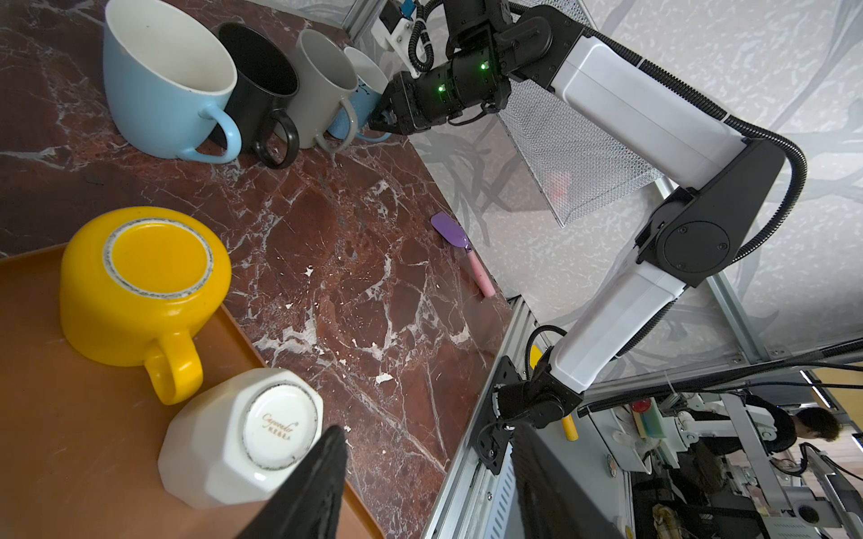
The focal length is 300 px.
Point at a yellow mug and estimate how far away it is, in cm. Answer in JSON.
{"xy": [145, 270], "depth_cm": 17.8}
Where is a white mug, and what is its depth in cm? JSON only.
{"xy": [244, 431], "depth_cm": 17.2}
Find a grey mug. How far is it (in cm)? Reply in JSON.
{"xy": [316, 96], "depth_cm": 37.0}
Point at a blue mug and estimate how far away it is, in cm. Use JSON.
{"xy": [151, 99], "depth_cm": 24.2}
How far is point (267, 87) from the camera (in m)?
0.361
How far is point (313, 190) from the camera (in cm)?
42.7
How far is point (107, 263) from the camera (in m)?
0.167
